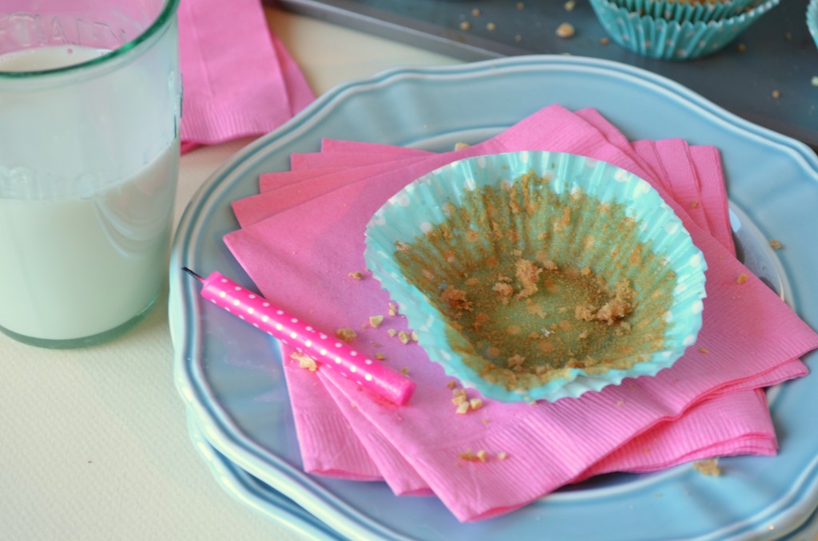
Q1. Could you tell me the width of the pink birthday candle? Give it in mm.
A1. About 6 mm

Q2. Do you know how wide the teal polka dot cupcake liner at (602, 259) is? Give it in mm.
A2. About 83 mm

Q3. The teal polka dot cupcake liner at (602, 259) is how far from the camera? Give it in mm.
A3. About 342 mm

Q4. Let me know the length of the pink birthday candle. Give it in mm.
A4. About 60 mm

